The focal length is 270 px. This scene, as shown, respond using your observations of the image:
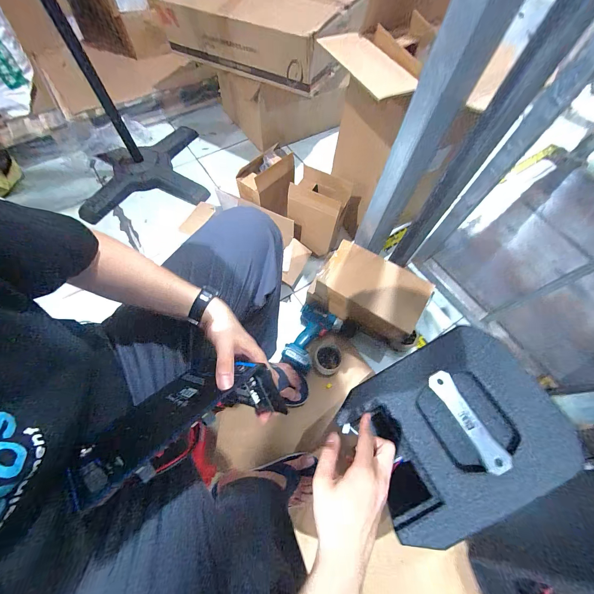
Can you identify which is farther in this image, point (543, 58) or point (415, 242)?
point (415, 242)

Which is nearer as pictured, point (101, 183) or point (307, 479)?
point (307, 479)

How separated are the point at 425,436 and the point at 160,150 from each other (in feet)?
4.663

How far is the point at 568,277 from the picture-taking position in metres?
0.883

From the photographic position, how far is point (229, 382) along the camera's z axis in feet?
1.025

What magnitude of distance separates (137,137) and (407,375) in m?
1.526

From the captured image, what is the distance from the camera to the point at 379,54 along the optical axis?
574 mm

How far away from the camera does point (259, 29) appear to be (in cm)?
82.5

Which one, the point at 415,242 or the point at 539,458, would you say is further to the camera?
the point at 415,242

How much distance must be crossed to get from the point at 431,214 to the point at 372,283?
0.804 feet

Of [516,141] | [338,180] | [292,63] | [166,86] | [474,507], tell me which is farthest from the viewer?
[166,86]

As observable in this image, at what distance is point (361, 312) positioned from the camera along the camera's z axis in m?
0.741

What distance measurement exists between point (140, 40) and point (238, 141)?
64.9cm

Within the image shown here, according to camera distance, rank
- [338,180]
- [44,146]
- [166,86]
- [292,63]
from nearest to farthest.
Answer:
[338,180], [292,63], [44,146], [166,86]

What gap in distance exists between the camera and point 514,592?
54.4 cm

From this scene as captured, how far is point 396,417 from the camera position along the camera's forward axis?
44.9cm

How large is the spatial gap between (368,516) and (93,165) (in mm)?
1518

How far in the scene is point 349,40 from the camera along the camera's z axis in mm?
611

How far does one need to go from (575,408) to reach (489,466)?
46.0 cm

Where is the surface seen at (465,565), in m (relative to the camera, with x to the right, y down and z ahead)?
(0.392, 0.626, 0.622)

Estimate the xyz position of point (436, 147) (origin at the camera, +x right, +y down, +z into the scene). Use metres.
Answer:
(0.300, -0.321, 0.573)

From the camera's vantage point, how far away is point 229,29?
2.884 ft

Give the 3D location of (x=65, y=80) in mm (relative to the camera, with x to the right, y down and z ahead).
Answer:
(-1174, -1098, 1348)
